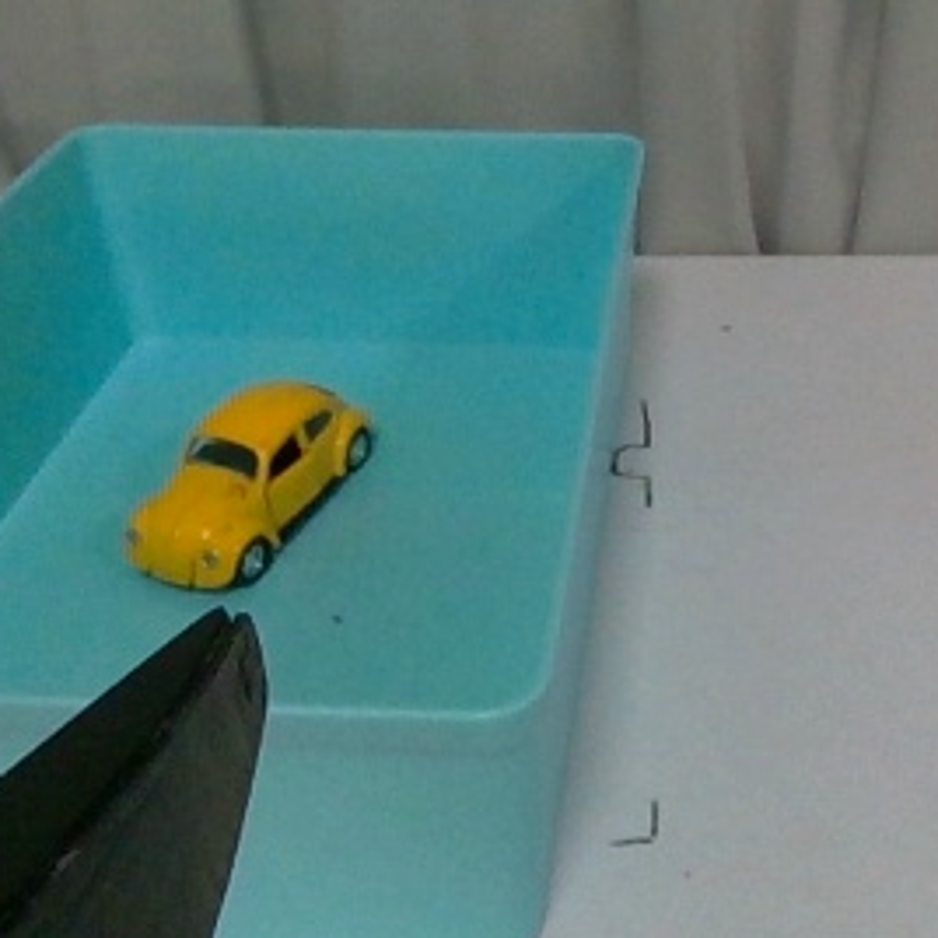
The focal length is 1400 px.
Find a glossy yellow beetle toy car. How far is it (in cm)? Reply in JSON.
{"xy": [271, 449], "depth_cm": 47.1}
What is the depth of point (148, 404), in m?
0.575
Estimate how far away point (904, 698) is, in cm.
44.4
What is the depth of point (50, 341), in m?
0.538
